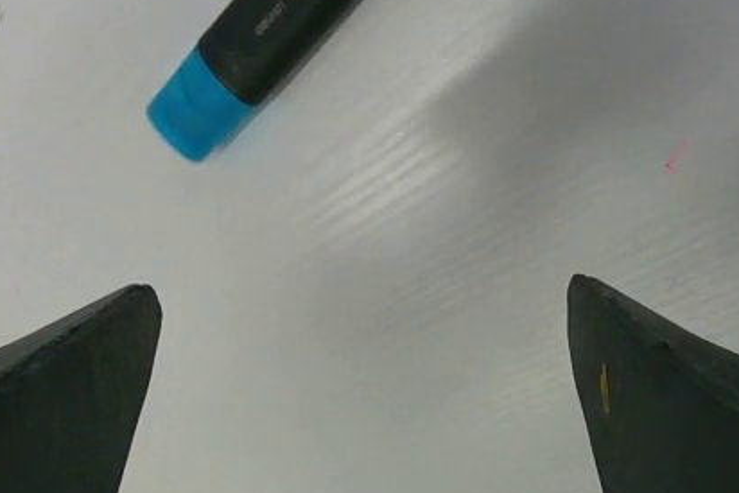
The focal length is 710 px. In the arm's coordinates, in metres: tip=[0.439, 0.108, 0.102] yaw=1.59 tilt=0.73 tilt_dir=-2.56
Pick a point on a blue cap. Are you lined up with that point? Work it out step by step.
Blue cap: pixel (196, 113)
Where the gripper would land, going straight down: (471, 212)
Gap right in the picture ≈ -0.083 m
Gap up in the picture ≈ 0.028 m
Picture right, in the arm's axes = (cos(yaw), sin(yaw)) = (cos(1.59), sin(1.59)) = (-0.019, 1.000)
Picture up, in the arm's axes = (-sin(yaw), cos(yaw)) = (-1.000, -0.019)
Move = gap right × picture right + gap up × picture up = -0.083 × (-0.019, 1.000) + 0.028 × (-1.000, -0.019) = (-0.026, -0.084) m
Target = tip + move = (0.439, 0.108) + (-0.026, -0.084) = (0.413, 0.024) m
Length of the move = √((-0.026)² + (-0.084)²) = 0.088 m
Lined up (within 0.02 m)? 0.088 ≥ 0.02, so no
